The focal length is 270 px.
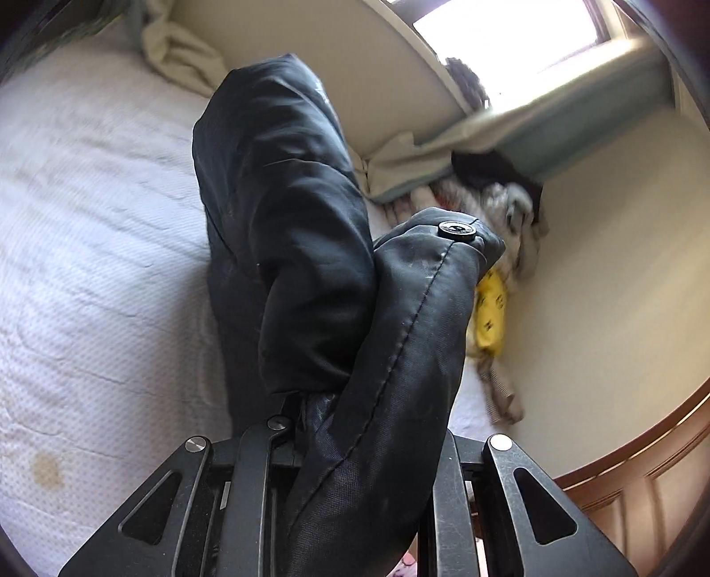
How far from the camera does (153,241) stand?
27.1cm

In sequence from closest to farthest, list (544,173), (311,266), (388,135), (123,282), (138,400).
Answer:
1. (311,266)
2. (138,400)
3. (123,282)
4. (388,135)
5. (544,173)

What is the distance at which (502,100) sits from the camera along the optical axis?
0.689 metres

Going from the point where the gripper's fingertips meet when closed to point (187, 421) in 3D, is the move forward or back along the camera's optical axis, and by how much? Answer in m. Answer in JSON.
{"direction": "forward", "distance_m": 0.082}

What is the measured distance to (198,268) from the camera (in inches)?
12.14

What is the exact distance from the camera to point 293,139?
98 millimetres

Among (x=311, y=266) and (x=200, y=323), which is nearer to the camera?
(x=311, y=266)

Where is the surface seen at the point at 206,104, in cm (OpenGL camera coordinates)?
(-33.5, 46.9, -46.0)

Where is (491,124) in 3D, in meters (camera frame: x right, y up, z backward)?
(0.521, 0.633, -0.721)

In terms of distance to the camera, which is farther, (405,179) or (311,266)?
(405,179)

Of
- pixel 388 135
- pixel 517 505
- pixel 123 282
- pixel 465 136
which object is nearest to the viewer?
pixel 517 505

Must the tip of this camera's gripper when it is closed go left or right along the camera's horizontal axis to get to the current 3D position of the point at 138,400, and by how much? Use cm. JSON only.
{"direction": "left", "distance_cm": 19.3}

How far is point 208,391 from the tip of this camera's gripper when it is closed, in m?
0.193

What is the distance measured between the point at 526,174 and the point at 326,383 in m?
1.466

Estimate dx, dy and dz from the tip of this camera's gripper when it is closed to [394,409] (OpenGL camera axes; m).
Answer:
(0.012, 0.008, 0.069)

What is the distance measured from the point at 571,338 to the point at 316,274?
1.158m

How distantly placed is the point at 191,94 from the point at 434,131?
33.79 inches

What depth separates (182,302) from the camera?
0.271m

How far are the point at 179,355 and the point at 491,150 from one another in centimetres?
110.2

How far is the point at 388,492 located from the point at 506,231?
92.9 cm

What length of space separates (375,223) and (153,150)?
65.0 centimetres

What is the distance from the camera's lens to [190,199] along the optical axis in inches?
13.61

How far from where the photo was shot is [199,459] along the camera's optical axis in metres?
0.059

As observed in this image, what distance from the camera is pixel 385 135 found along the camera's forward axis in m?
0.887

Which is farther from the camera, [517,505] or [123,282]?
[123,282]

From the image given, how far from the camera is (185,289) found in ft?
0.924

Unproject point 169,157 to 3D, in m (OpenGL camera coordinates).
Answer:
(-0.298, 0.242, -0.341)
